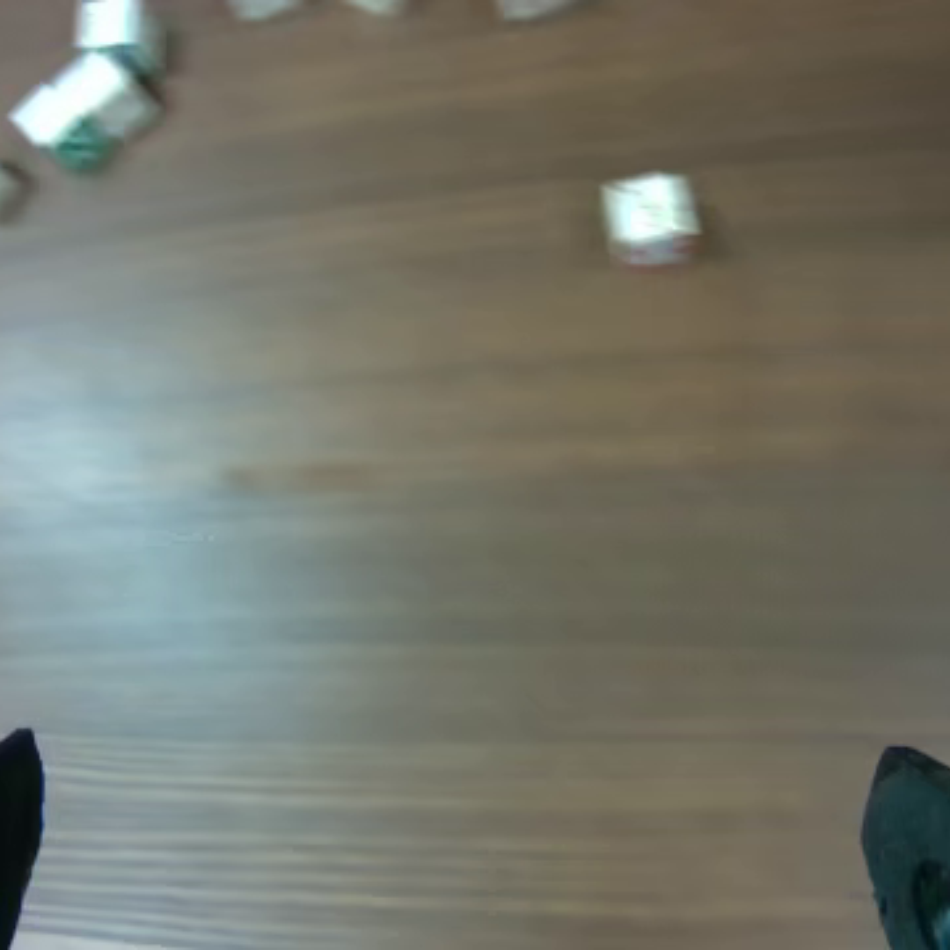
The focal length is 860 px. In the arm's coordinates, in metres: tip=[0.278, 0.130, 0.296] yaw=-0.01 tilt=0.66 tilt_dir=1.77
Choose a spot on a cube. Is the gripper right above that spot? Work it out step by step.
Cube: pixel (647, 201)
Spot straight below the gripper: (561, 692)
Error right in the picture ≈ 0.045 m
Error up in the picture ≈ 0.223 m
Picture right, in the arm's axes = (cos(yaw), sin(yaw)) = (cos(-0.01), sin(-0.01)) = (1.000, -0.010)
Picture up, in the arm's axes = (-sin(yaw), cos(yaw)) = (0.010, 1.000)
Move = error right × picture right + error up × picture up = 0.045 × (1.000, -0.010) + 0.223 × (0.010, 1.000) = (0.047, 0.223) m
New position = tip + move = (0.278, 0.130) + (0.047, 0.223) = (0.325, 0.353) m
Distance to move = √(0.047² + 0.223²) = 0.228 m
Lined up (within 0.02 m)? 0.228 ≥ 0.02, so no
